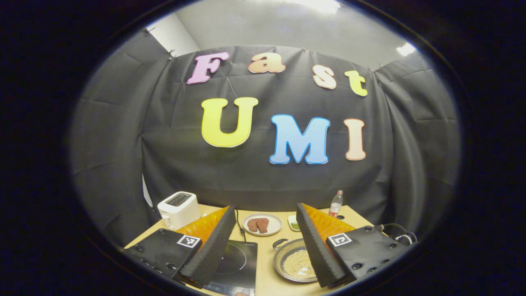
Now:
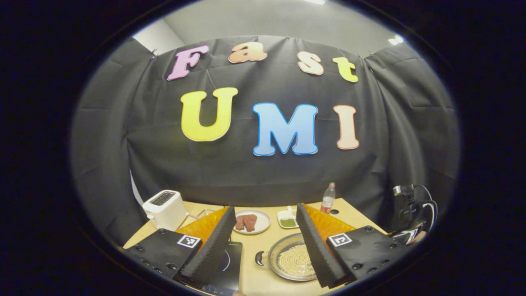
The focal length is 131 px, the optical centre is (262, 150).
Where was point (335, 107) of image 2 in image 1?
[345, 121]
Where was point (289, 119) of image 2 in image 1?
[304, 131]
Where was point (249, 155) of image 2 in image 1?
[265, 162]
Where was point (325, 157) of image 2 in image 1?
[334, 167]
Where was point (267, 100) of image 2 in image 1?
[285, 112]
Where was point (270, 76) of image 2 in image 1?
[288, 88]
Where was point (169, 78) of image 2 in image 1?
[189, 82]
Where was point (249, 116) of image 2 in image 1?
[267, 126]
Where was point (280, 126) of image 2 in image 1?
[296, 137]
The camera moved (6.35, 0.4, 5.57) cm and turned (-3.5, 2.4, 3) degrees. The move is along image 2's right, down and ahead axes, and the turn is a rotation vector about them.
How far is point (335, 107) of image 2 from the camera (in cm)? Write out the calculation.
Same point in image 1: (345, 121)
Lens distortion: too large to triangulate
Estimated depth ≈ 70.6 cm
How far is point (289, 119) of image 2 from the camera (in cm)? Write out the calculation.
Same point in image 1: (304, 131)
Lens distortion: small
Without the rotation = (304, 131) rotated by (3.5, -2.4, -3) degrees = (297, 121)
Shift in x = 297 − 289 = 8 px, too small to triangulate
Estimated depth ≈ 72.0 cm
